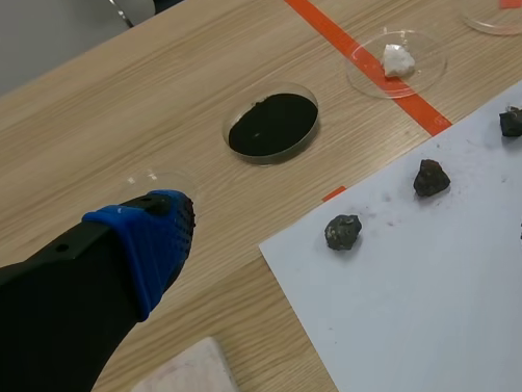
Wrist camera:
Q1. Where should a highlight box go to cover the dark brown mineral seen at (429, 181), right or left?
A1. Right

Q2. After the wrist spins the camera 180 degrees about its viewing axis, where does the dark brown mineral appear, right or left?
A2. Left

